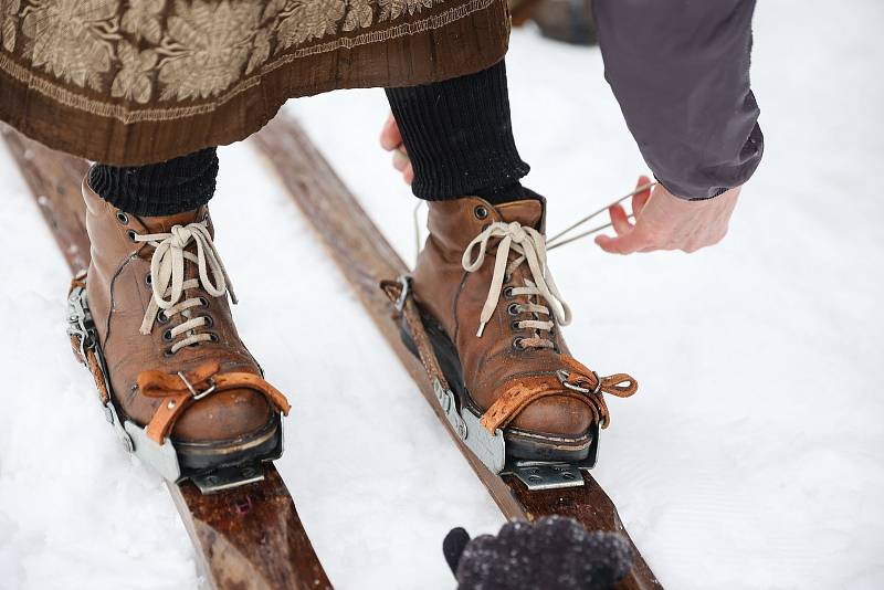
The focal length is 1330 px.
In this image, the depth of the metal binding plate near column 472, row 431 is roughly 1.23 meters.
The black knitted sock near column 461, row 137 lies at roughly 1.23 meters from the camera.
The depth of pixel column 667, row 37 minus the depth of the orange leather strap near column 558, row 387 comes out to -0.18 meters.
